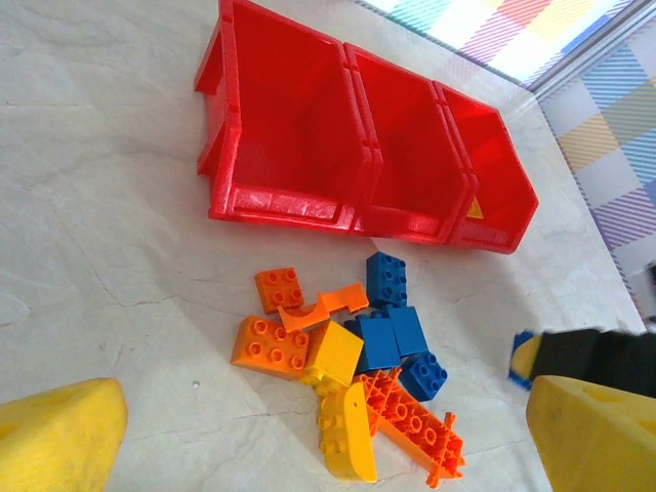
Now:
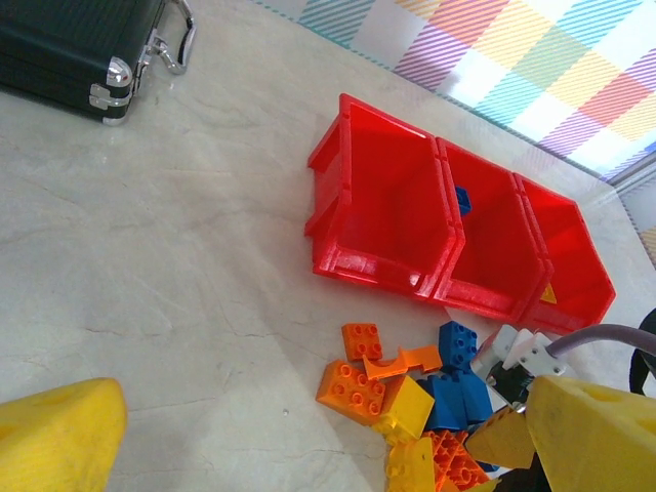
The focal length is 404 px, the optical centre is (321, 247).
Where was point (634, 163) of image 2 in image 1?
[552, 67]
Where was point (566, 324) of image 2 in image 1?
[493, 239]
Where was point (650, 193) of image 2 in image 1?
[566, 96]
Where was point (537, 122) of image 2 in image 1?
[457, 26]
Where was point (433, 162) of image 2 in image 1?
[341, 73]
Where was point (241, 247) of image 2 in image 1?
[116, 198]
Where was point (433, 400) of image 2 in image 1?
[361, 342]
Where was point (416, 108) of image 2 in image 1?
[324, 14]
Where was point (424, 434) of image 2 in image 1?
[355, 379]
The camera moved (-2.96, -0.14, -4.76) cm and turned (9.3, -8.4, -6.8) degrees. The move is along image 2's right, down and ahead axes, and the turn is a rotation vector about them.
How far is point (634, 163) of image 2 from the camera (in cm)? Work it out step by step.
In image 1: (552, 67)
Lens distortion: small
With the camera's turn undone = (552, 67) rotated by (-9.3, 8.4, 6.8) degrees = (640, 160)
Parallax in x = 640 - 634 = 6 px, too small to triangulate
Depth: about 85.5 cm
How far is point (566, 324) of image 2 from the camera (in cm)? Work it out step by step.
In image 1: (493, 239)
Lens distortion: small
With the camera's turn undone = (493, 239) rotated by (-9.3, 8.4, 6.8) degrees = (567, 333)
Parallax in y = 333 - 324 = 9 px, too small to triangulate
Depth: about 46.0 cm
